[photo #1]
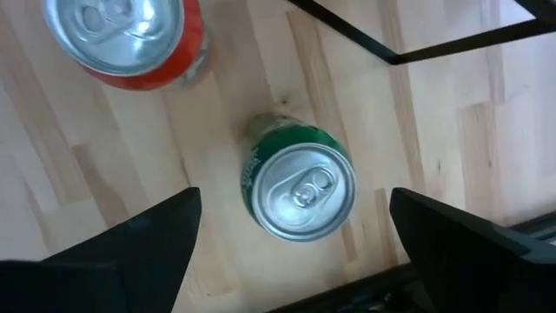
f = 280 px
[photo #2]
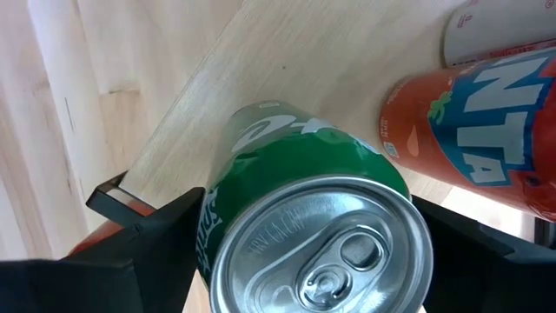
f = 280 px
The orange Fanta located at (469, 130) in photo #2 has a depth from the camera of 4 inches.
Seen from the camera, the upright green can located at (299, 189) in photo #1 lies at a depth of 6 inches.
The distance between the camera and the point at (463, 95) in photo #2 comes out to 5 inches.
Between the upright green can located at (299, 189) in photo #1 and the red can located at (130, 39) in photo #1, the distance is 4 inches.
